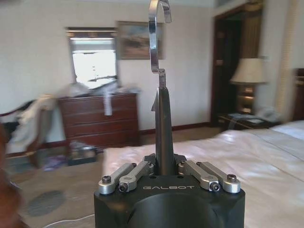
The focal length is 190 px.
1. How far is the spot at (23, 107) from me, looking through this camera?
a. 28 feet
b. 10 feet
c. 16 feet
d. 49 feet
b
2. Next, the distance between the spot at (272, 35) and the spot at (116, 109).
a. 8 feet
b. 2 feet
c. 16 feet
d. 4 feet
a
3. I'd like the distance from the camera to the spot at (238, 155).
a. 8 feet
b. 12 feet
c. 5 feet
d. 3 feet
c
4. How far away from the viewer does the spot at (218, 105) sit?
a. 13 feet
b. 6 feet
a
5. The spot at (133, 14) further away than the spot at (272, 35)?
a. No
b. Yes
b
